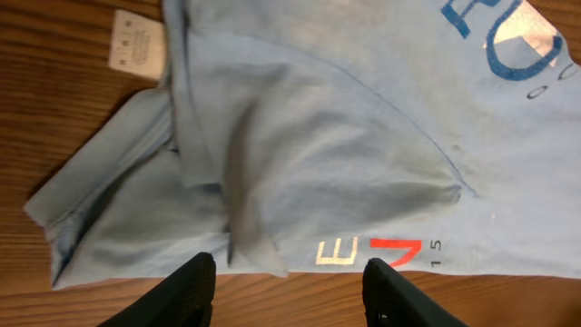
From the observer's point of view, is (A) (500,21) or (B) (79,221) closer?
(B) (79,221)

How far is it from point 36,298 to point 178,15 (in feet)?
0.61

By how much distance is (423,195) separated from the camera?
0.23 m

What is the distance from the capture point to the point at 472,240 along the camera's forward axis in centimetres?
28.5

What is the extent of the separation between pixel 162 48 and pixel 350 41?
3.91 inches

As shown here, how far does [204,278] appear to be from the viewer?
0.09 m

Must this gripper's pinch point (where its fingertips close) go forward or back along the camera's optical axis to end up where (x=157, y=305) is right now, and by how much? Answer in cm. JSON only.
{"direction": "back", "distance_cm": 3.5}

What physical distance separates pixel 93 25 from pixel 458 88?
0.710ft

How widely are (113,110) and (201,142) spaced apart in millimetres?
45

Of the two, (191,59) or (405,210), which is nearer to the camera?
(191,59)

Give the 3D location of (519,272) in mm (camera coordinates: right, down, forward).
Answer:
(271, 128, 346)

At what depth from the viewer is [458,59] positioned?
0.19 meters

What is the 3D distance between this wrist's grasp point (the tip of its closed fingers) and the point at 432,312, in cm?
4.6

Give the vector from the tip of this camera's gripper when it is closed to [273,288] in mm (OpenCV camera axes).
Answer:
(-14, 65, 140)

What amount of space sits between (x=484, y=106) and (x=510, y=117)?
3.3 cm

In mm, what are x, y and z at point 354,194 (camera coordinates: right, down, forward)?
(45, 22, 212)

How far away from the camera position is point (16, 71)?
0.13 metres

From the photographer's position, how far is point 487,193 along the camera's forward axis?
10.26 inches

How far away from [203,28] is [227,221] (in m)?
0.11

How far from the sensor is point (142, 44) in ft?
0.45

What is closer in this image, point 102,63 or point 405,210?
point 102,63

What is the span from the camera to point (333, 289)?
0.26 metres

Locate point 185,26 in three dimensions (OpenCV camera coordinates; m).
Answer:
(-0.050, -0.065, 0.139)

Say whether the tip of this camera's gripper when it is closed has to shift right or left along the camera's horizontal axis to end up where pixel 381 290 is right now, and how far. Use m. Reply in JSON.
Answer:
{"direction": "right", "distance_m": 0.025}

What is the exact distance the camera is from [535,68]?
8.49 inches

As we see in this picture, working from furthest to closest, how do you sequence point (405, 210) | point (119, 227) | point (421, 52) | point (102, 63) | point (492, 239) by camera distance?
point (492, 239)
point (405, 210)
point (421, 52)
point (119, 227)
point (102, 63)

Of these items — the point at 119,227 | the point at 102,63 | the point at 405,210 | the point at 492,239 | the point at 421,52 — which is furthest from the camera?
the point at 492,239
